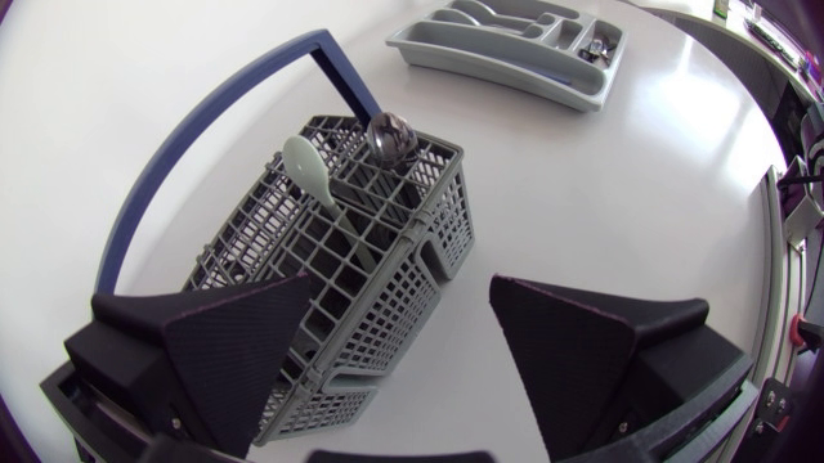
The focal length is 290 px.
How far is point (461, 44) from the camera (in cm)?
43.3
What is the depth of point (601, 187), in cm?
24.9
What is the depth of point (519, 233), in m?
0.255
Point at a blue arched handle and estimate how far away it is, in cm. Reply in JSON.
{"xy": [200, 118], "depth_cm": 10.8}
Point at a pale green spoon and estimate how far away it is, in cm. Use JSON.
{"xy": [307, 169], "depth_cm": 15.4}
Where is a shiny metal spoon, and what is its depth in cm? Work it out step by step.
Location: (389, 134)
Edge pixels: (372, 119), (405, 157)
Apparent size = √((405 - 372)² + (157 - 119)²) = 50 px
Actual size ≈ 3.1 cm
Distance = focal length × actual size / apparent size = 290 × 3.1 / 50 = 18.0 cm
